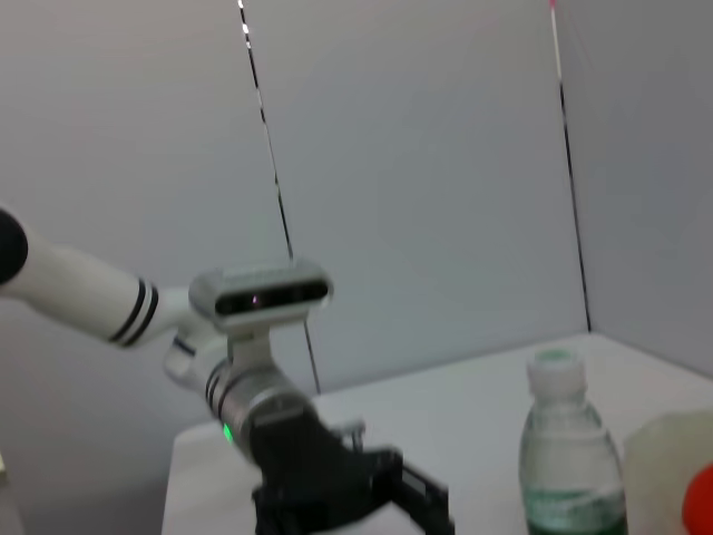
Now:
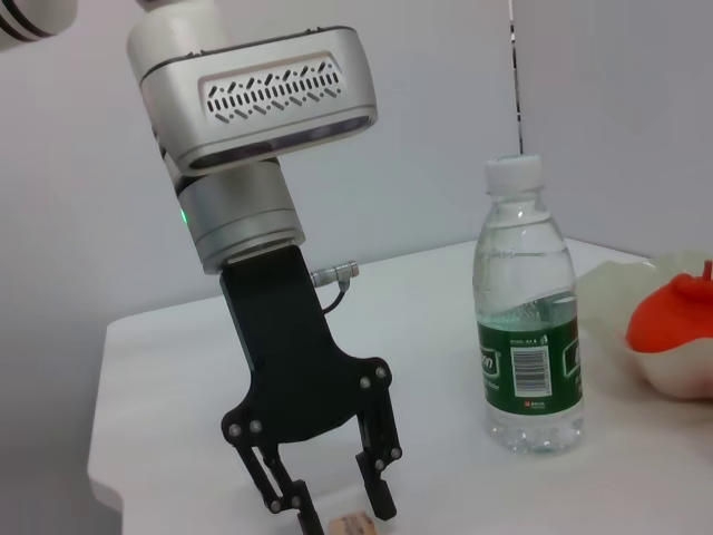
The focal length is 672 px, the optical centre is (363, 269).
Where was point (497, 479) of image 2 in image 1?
out of view
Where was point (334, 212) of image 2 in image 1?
[389, 319]
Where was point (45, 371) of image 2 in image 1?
[115, 482]
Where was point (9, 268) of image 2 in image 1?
[83, 385]
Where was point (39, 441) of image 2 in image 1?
out of view
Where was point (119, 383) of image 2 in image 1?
[182, 519]
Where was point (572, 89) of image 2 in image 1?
[625, 201]
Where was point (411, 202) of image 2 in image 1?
[466, 306]
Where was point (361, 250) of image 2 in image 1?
[416, 354]
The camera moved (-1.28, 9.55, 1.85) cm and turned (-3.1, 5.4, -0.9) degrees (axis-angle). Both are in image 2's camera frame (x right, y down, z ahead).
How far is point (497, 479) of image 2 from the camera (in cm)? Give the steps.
Same point in image 1: out of view, so can't triangulate
Depth ≈ 39.2 cm
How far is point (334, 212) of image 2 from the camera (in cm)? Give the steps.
Same point in image 1: (389, 319)
Lens distortion: small
Without the rotation = (389, 319) rotated by (3.1, -5.4, 0.9) degrees = (325, 282)
Shift in y = 282 - 212 = 70 px
Pixels from centre = 282 - 269 = 13 px
Depth = (focal length · move down - pixels from centre · move ahead) / shift = (672 · 9.55 - 13 · 1.85) / 70 = (6417.6 - 24.05) / 70 = 6393.55 / 70 = 91.3 cm
